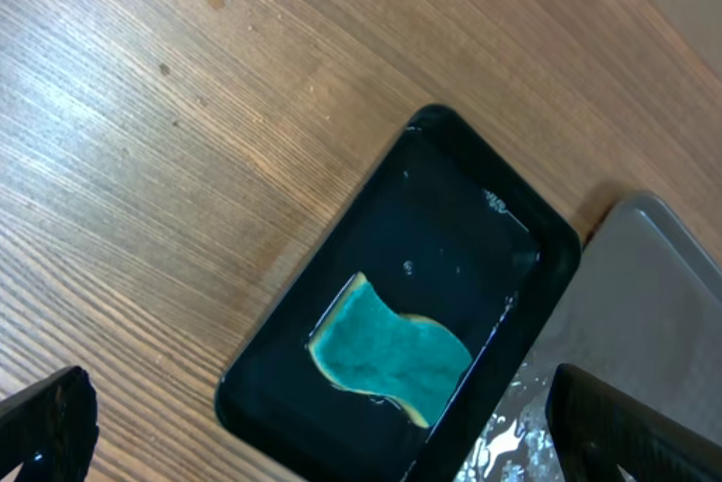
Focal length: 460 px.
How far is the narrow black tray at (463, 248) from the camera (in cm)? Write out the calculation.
Physical size ≈ 18.7 cm
Edges: (315, 252), (504, 387)
Size in pixels = √((504 - 315)² + (387 - 252)²) = 232 px
Depth = focal length · physical size / size in pixels = 460 · 18.7 / 232 = 37.1 cm
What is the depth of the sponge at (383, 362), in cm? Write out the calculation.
Physical size ≈ 6.5 cm
Edges: (364, 393), (415, 315)
Size in pixels = √((415 - 364)² + (393 - 315)²) = 93 px
Depth = focal length · physical size / size in pixels = 460 · 6.5 / 93 = 32.2 cm
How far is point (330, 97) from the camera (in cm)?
34.7
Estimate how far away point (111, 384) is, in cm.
29.8
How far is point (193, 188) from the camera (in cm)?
31.6
